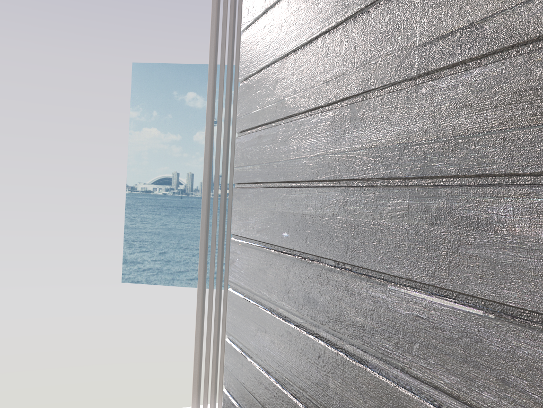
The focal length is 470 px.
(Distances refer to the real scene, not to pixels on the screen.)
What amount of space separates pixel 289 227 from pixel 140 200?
104 ft

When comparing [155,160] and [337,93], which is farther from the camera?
[155,160]

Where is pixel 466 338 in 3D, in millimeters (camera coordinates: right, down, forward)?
(205, 142, 496)

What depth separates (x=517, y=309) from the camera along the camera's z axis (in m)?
0.45

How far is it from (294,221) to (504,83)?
465mm

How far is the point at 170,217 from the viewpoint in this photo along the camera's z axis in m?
31.2

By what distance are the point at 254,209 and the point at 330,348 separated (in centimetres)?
40

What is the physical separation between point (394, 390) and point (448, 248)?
0.67 feet

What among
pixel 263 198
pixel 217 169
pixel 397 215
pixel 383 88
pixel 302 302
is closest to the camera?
pixel 397 215

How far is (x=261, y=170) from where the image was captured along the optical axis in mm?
1014

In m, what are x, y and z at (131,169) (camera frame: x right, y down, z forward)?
(-9.33, -2.32, 31.40)

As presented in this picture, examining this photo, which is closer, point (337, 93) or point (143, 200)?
point (337, 93)

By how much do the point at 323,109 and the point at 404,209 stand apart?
27 cm

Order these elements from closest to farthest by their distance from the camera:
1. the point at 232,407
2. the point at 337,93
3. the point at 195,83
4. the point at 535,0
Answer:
the point at 535,0
the point at 337,93
the point at 232,407
the point at 195,83

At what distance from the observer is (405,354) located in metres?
0.58

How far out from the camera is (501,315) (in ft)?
1.51

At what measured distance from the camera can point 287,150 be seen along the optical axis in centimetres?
90

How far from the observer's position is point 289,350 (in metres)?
0.86

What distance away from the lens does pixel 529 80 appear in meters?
0.44

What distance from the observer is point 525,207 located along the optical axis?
440mm

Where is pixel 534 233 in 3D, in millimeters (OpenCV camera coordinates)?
(241, 27, 430)

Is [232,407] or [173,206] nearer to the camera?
[232,407]

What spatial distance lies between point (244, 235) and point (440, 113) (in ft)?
2.06
